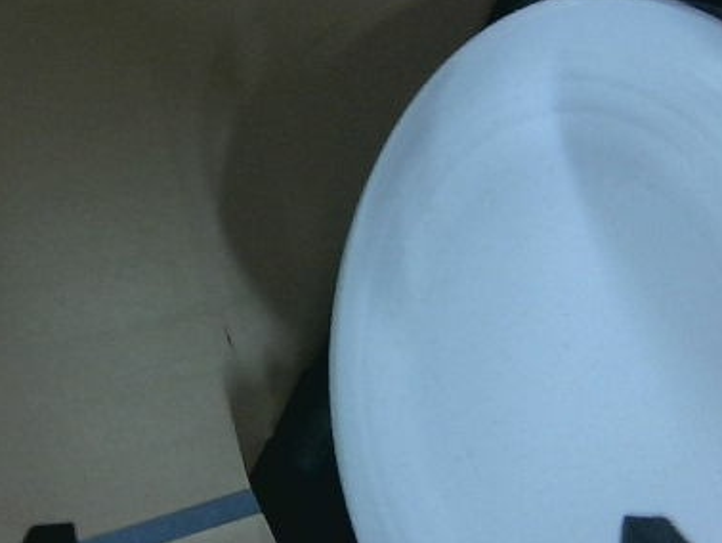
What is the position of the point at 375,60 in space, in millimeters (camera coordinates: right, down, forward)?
(4, -59, 244)

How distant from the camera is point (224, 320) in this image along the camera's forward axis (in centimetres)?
25.1

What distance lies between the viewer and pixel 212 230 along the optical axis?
0.241 metres

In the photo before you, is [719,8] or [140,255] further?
[719,8]

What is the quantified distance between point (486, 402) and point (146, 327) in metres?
0.100

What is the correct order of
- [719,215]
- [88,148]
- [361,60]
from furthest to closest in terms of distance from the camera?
[719,215] → [361,60] → [88,148]

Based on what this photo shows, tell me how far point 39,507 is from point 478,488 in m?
0.127

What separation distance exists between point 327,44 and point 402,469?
118 millimetres

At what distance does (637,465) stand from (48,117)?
20.4cm

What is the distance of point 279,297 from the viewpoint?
25.4cm

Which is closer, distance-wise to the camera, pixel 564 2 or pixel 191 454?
pixel 564 2

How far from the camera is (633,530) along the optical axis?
0.147 metres

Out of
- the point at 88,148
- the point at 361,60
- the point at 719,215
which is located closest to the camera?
the point at 88,148

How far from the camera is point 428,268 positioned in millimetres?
246

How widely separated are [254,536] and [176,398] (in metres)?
0.055

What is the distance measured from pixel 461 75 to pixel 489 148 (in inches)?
1.12

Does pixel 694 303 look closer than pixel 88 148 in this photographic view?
No

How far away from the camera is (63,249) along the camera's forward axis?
22.7cm

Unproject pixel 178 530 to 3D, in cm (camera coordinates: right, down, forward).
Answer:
(-5.5, 7.8, 26.8)

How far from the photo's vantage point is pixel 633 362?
0.283 metres

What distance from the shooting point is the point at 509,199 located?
25.1 cm

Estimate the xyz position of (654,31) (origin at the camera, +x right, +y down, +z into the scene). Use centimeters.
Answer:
(7.7, -6.3, 23.7)

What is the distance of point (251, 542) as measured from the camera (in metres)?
0.278
